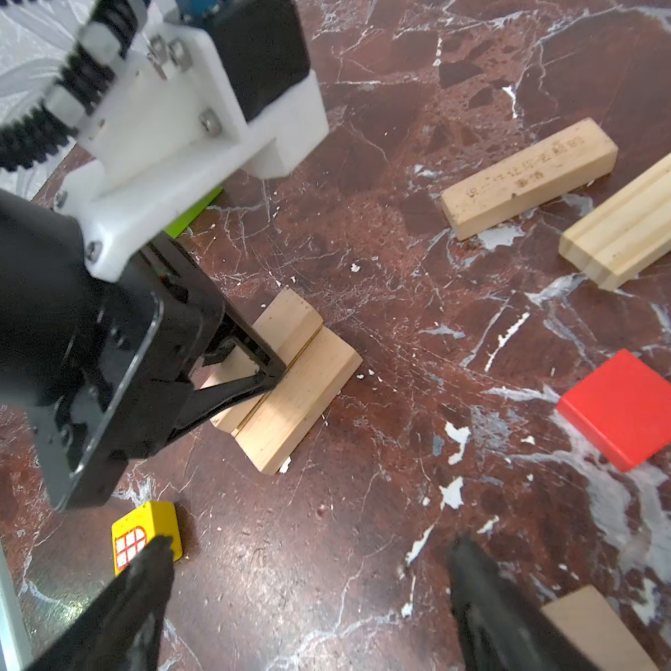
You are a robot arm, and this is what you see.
Operator: Which way should I push the red cube at (627, 409) to get it closer to the yellow cube at (150, 520): left or right, from the camera's view?
Robot: Left.
Operator: If the photo is revealed on screen with an upward wipe, which of the red cube at (627, 409) or the yellow cube at (150, 520) shows up first?
Robot: The yellow cube.
Operator: So that the arms' paths don't cross, which object should the right-hand arm in the image handle, the red cube at (627, 409) or the yellow cube at (150, 520)?
Robot: The red cube.
Operator: If the true camera distance of the yellow cube at (150, 520) were mistakenly recorded as the distance of the red cube at (627, 409), would the recorded value for the red cube at (627, 409) be too high or too low?
Robot: Too high.
